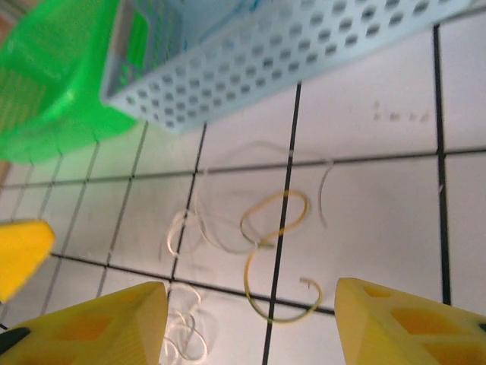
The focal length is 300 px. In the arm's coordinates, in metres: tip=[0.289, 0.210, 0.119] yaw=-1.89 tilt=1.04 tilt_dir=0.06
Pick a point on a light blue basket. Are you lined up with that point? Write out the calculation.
Light blue basket: pixel (218, 55)
Going straight down, the gripper lands at: (349, 313)
Error right in the image ≈ -0.044 m
Error up in the image ≈ 0.170 m
Image right, in the arm's axes = (cos(yaw), sin(yaw)) = (cos(-1.89), sin(-1.89)) = (-0.314, -0.949)
Image up, in the arm's axes = (-sin(yaw), cos(yaw)) = (0.949, -0.314)
Move = error right × image right + error up × image up = -0.044 × (-0.314, -0.949) + 0.170 × (0.949, -0.314) = (0.175, -0.012) m
Target = tip + move = (0.289, 0.210) + (0.175, -0.012) = (0.464, 0.198) m
Length of the move = √(0.175² + (-0.012)²) = 0.175 m
Lined up (within 0.02 m)? 0.175 ≥ 0.02, so no
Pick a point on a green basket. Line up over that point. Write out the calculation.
Green basket: pixel (53, 114)
Going straight down, the gripper lands at: (349, 313)
Error right in the image ≈ -0.225 m
Error up in the image ≈ 0.181 m
Image right, in the arm's axes = (cos(yaw), sin(yaw)) = (cos(-1.89), sin(-1.89)) = (-0.314, -0.949)
Image up, in the arm's axes = (-sin(yaw), cos(yaw)) = (0.949, -0.314)
Move = error right × image right + error up × image up = -0.225 × (-0.314, -0.949) + 0.181 × (0.949, -0.314) = (0.242, 0.157) m
Target = tip + move = (0.289, 0.210) + (0.242, 0.157) = (0.531, 0.367) m
Length of the move = √(0.242² + 0.157²) = 0.288 m
Lined up to begin with (within 0.02 m)? 0.288 ≥ 0.02, so no
